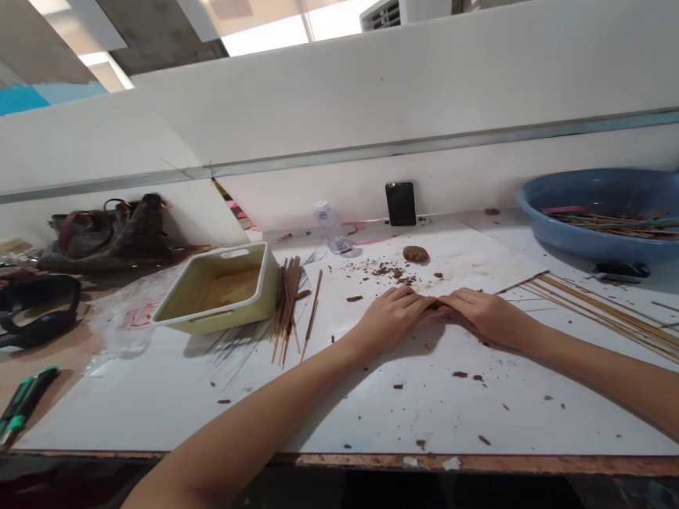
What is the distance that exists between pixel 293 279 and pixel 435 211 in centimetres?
50.2

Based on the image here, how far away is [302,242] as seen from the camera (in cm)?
79.1

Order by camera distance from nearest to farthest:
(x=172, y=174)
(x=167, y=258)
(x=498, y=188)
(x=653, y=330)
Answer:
1. (x=653, y=330)
2. (x=498, y=188)
3. (x=172, y=174)
4. (x=167, y=258)

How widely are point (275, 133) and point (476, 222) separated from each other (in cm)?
59.3

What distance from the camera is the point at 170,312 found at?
58.9 centimetres

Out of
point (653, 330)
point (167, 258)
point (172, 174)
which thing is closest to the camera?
point (653, 330)

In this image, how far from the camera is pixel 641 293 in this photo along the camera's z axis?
1.157 feet

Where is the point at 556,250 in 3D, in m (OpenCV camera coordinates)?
(0.495, -0.014, 0.482)

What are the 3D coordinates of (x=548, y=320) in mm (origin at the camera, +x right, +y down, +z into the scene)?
(351, 147, 355)

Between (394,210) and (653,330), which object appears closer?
(653,330)

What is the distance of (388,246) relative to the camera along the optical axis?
2.089ft

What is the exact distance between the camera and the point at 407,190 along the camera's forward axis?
2.036ft

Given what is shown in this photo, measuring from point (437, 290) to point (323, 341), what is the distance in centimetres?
24.8

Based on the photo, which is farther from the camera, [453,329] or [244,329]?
[244,329]

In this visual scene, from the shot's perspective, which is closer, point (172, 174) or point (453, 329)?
point (453, 329)

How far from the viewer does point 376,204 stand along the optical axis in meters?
0.723

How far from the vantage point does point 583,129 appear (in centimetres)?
43.9

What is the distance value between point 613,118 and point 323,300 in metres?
0.783

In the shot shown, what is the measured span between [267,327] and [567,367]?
19.30 inches

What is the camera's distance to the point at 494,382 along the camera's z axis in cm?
30.2

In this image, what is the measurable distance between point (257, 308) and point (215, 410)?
0.223 metres

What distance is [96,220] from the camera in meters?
0.920

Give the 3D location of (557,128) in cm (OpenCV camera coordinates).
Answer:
(46.5, -35.8, 45.1)
